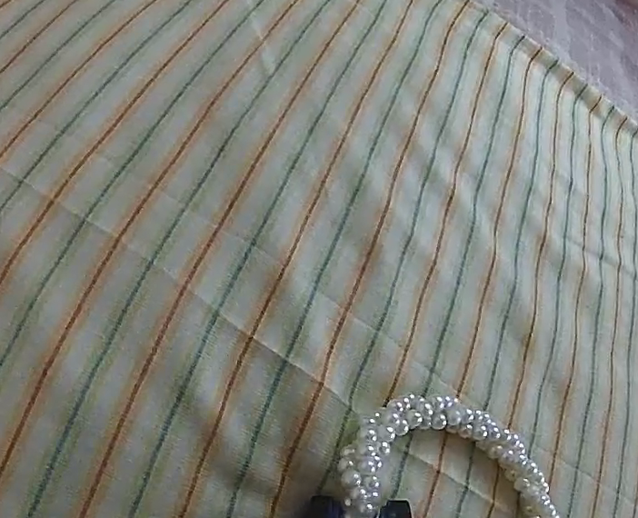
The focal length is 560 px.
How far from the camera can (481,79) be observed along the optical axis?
0.665 feet

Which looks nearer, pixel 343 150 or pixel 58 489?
pixel 58 489

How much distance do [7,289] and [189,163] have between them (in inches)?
2.10

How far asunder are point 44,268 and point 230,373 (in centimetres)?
4.7

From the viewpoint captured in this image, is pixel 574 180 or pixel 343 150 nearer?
pixel 343 150

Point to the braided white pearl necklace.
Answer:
[499,448]

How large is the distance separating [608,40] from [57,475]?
35.3cm

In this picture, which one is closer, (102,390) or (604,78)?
(102,390)

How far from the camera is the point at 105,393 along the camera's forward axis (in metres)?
0.105

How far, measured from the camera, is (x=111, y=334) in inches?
4.35

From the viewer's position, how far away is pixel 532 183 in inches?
7.30

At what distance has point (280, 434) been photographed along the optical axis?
0.115 m

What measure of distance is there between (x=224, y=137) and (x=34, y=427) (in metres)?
0.084

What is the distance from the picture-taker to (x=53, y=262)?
0.112 meters

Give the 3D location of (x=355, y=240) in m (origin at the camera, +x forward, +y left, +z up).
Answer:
(0.145, -0.009, 0.005)

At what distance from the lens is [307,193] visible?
146 millimetres

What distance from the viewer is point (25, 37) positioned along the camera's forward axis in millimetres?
134

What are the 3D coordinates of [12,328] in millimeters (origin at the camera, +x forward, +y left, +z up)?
(103, 63, -11)
